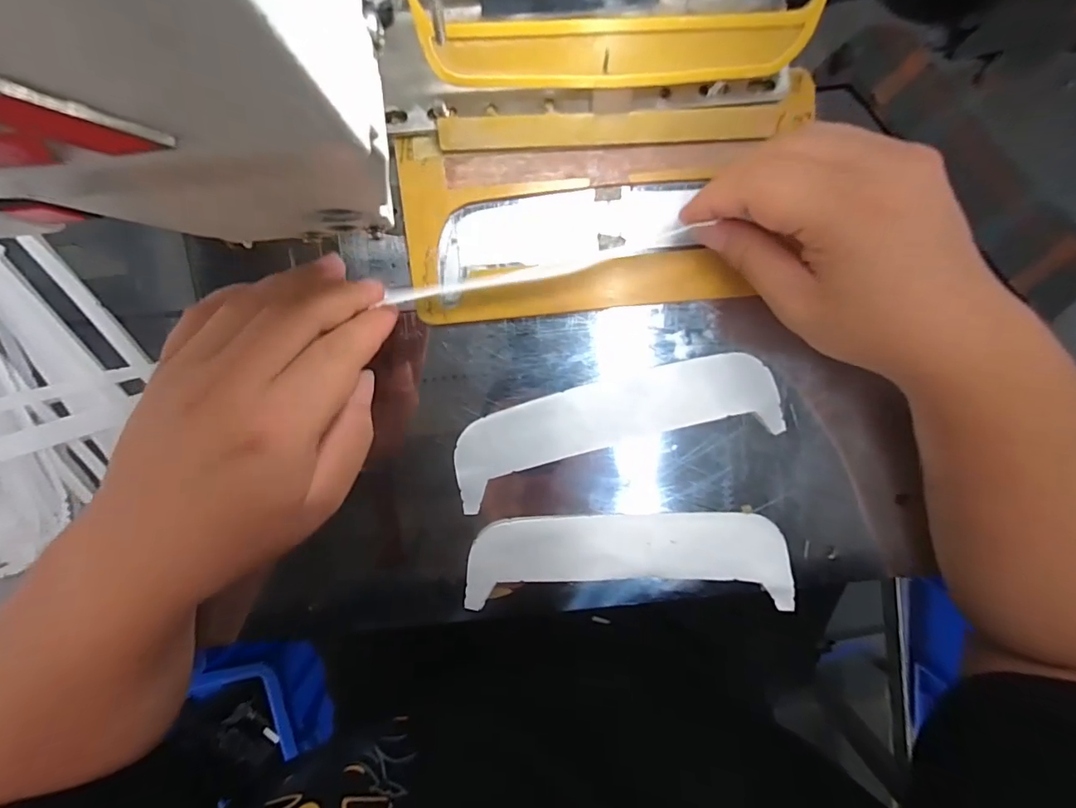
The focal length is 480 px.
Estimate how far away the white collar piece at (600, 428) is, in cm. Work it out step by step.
Edge pixels: (454, 470), (777, 384)
Real size: about 19.8 cm
Apparent size = sqrt((777 - 454)^2 + (470 - 384)^2) = 334 px
Distance = focal length * real size / apparent size = 480 * 19.8 / 334 = 28.5 cm
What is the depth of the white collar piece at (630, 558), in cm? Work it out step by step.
Edge pixels: (466, 562), (790, 560)
Real size: about 19.8 cm
Apparent size = sqrt((790 - 466)^2 + (562 - 560)^2) = 324 px
Distance = focal length * real size / apparent size = 480 * 19.8 / 324 = 29.3 cm
